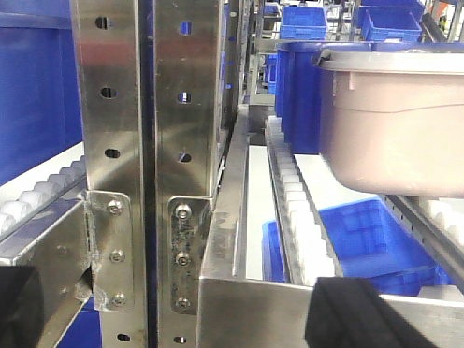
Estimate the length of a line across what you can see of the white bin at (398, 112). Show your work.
Physical size ≈ 15.6 cm
Opposite edges: (397, 193), (399, 52)
Apparent size = √((399 - 397)² + (193 - 52)²) = 141 px
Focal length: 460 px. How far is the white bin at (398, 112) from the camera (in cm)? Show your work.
Distance from the camera = focal length · physical size / apparent size = 460 · 15.6 / 141 = 50.9 cm
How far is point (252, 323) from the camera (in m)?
0.277
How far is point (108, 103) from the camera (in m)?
0.349
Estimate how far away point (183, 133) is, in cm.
36.1
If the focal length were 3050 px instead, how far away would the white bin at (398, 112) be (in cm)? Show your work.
Distance from the camera = focal length · physical size / apparent size = 3050 · 15.6 / 141 = 337.4 cm
